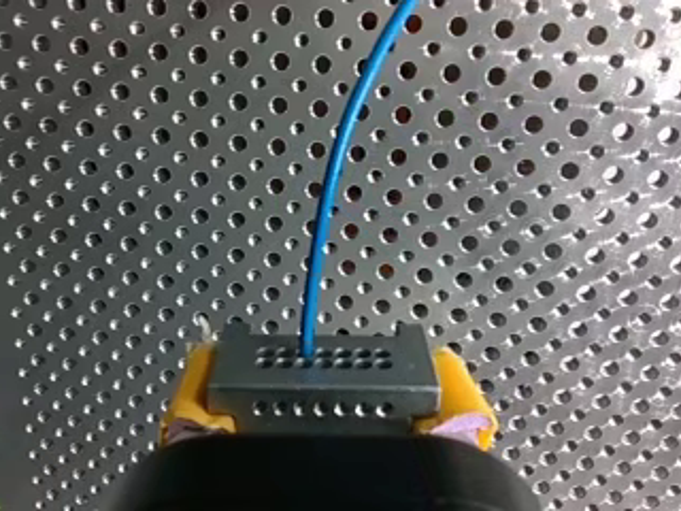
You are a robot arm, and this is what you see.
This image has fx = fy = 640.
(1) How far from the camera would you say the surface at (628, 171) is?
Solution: 30.6 centimetres
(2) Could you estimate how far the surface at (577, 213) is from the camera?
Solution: 31.5 centimetres
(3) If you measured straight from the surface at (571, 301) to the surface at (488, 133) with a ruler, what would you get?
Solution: 9.7 centimetres
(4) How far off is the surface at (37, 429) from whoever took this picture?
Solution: 39.4 centimetres
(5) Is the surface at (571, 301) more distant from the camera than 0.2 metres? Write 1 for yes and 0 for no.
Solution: 1
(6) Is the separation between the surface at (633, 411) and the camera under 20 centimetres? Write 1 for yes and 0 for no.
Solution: 0
